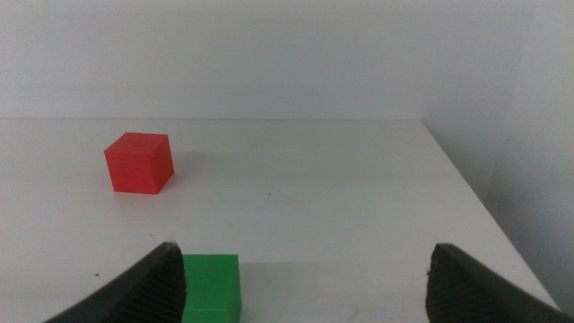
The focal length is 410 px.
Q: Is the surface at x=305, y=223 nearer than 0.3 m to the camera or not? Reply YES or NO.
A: NO.
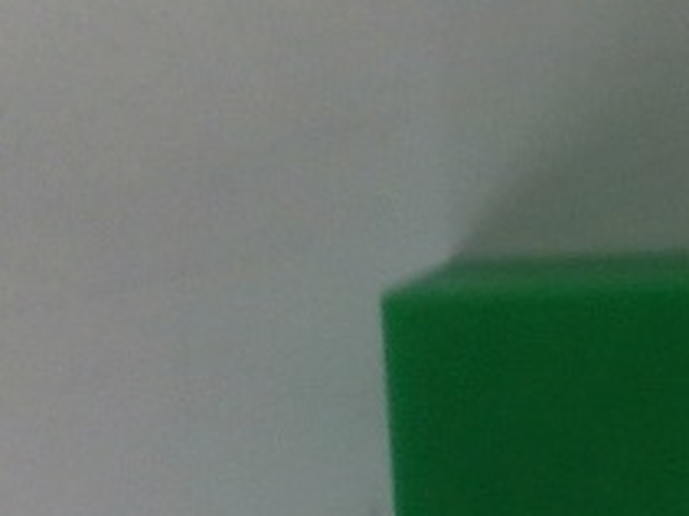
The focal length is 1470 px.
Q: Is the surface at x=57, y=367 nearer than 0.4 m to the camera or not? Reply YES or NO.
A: YES.
